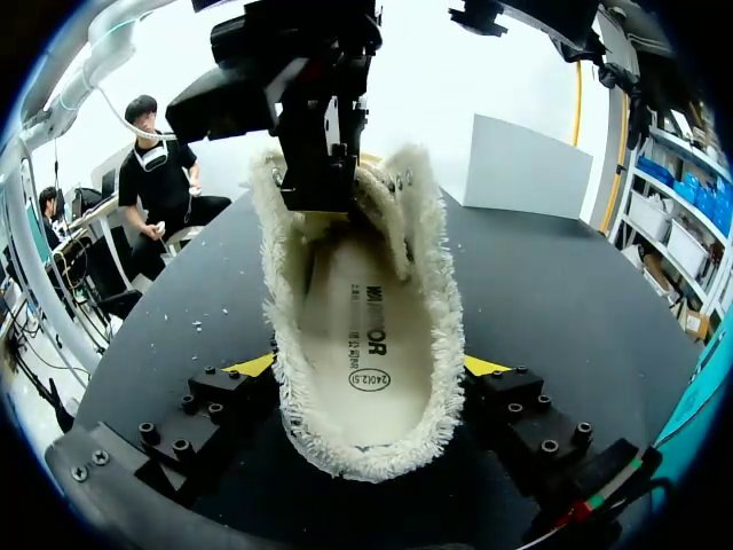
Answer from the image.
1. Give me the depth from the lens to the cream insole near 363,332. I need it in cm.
11.5
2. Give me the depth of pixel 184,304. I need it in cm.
15.6
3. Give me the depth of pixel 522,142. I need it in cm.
26.6
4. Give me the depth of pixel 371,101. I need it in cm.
118.8
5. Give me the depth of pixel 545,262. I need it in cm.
21.1
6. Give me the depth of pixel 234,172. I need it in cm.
143.2
